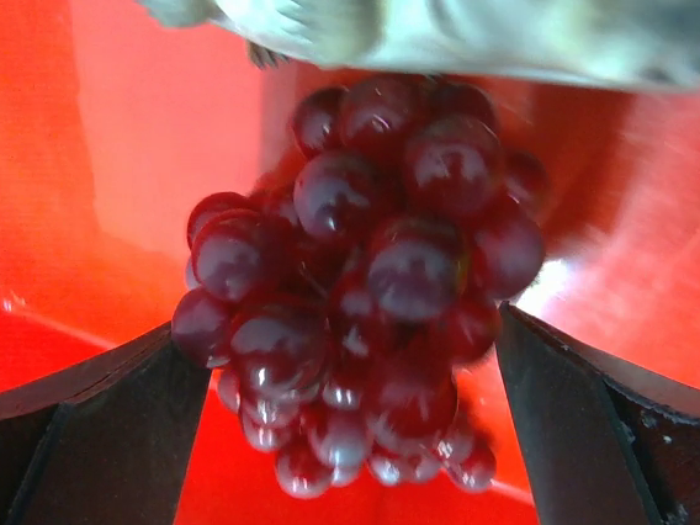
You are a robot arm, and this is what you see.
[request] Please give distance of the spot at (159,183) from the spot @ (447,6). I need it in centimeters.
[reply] about 12.1 centimeters
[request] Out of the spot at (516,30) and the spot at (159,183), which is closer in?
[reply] the spot at (516,30)
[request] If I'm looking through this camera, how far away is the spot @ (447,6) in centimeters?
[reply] about 7.7 centimeters
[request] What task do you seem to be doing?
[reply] You seem to be picking up a bunch of grapes.
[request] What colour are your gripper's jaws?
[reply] Black or very dark
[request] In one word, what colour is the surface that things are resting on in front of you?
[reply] Red
